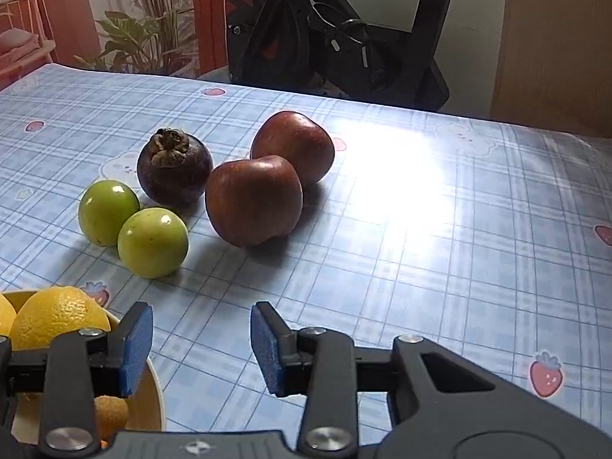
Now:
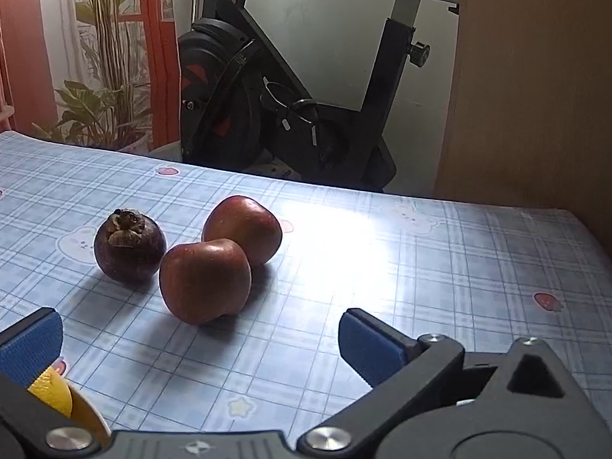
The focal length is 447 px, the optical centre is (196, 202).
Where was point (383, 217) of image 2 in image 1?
[438, 137]
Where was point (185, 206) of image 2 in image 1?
[232, 126]
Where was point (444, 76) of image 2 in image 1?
out of view
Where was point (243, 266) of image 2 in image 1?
[293, 185]
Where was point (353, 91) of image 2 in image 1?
[403, 12]
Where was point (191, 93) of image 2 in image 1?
[237, 18]
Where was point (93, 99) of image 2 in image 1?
[136, 28]
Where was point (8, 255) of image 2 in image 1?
[50, 185]
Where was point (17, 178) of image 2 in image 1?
[59, 108]
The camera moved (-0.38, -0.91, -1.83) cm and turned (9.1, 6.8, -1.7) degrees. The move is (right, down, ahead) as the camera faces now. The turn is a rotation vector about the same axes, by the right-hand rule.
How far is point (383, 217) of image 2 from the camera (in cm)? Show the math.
Same point in image 1: (438, 137)
Lens distortion: too large to triangulate
Depth ≈ 43.3 cm
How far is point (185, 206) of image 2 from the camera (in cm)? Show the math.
Same point in image 1: (232, 126)
Lens distortion: small
With the camera's turn undone = (232, 126) rotated by (-9.1, -6.8, 1.7) degrees = (180, 198)
Shift in y = 198 - 206 = -8 px, too small to triangulate
Depth ≈ 47.6 cm
